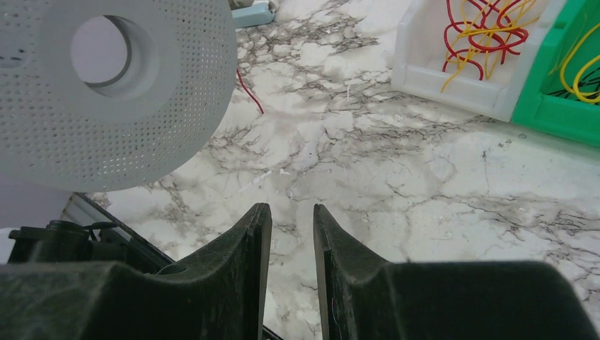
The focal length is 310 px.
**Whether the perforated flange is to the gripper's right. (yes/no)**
no

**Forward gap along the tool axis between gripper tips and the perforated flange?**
Still 7.1cm.

